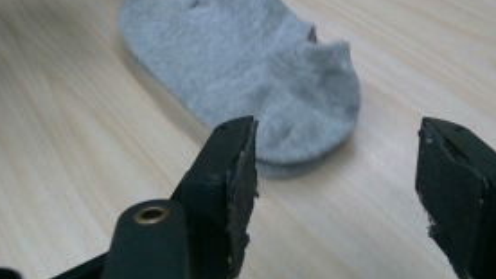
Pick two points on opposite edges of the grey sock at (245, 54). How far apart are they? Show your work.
Physical span ≈ 7.8 cm
Endpoints: (195, 114), (286, 7)
Span in the image = √((286 - 195)² + (114 - 7)²) = 140 px
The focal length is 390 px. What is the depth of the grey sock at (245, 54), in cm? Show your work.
Distance = focal length × physical span / span in the image = 390 × 7.8 / 140 = 21.7 cm
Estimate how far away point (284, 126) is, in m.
0.186
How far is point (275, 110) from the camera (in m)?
0.190
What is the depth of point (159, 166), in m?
0.192
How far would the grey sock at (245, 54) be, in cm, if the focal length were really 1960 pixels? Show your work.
Distance = focal length × physical span / span in the image = 1960 × 7.8 / 140 = 109.2 cm
